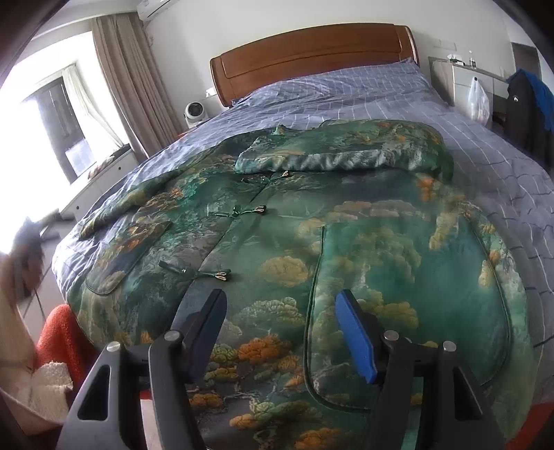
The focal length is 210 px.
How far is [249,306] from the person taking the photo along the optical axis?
0.491ft

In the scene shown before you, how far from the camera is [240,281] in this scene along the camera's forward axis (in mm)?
169

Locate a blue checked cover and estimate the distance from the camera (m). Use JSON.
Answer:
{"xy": [416, 100], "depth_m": 0.662}

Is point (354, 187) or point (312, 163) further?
point (312, 163)

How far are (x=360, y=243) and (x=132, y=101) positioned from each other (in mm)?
2501

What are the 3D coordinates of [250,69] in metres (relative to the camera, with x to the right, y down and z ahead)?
(-0.258, -1.512, 1.470)

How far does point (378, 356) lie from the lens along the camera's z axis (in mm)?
64

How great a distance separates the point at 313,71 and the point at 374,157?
1.70 m

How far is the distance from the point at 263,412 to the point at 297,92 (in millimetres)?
1529

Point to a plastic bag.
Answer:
(480, 100)

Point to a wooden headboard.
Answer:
[312,52]

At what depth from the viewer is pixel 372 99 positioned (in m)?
0.76

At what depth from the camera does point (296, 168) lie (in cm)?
30.9

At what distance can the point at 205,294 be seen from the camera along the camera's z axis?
6.54 inches

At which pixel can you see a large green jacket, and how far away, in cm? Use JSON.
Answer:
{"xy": [312, 242], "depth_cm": 18.2}

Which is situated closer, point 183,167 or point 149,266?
point 149,266

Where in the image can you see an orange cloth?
(59, 332)

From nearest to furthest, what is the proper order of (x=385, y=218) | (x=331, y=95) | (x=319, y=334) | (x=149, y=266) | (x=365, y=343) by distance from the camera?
(x=365, y=343) < (x=319, y=334) < (x=385, y=218) < (x=149, y=266) < (x=331, y=95)

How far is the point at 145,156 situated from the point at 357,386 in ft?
7.98

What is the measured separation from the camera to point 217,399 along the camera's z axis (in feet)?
0.35

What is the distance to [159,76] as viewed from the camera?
1686 millimetres

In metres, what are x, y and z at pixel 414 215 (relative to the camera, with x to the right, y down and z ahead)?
(0.124, -0.021, 0.167)

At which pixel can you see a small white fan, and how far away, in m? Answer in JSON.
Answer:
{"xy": [194, 113], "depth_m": 1.845}
